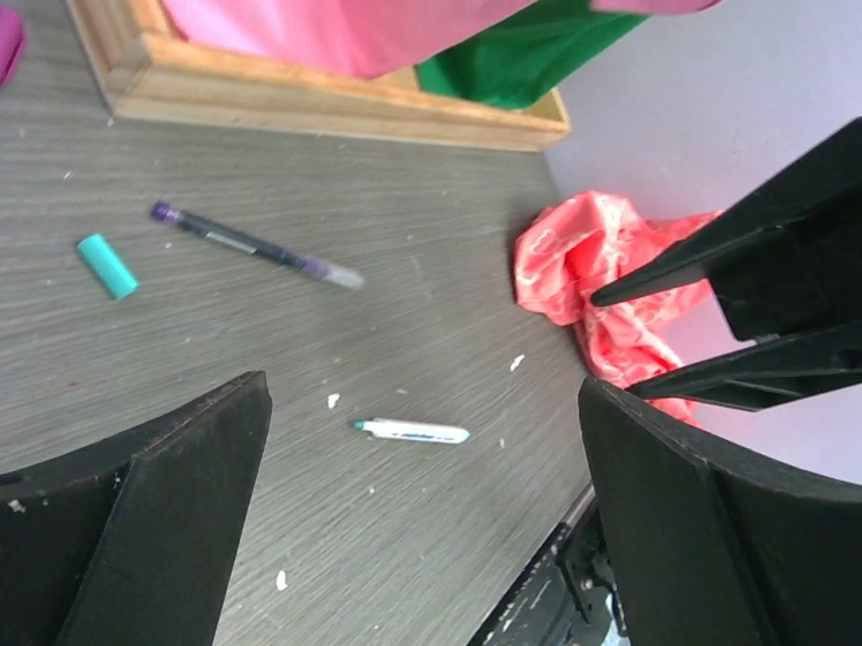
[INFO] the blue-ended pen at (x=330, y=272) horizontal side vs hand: Left.
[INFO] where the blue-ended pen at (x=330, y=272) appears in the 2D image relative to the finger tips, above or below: Above.
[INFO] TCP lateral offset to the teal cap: Left 150 mm.
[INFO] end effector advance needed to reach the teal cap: 95 mm.
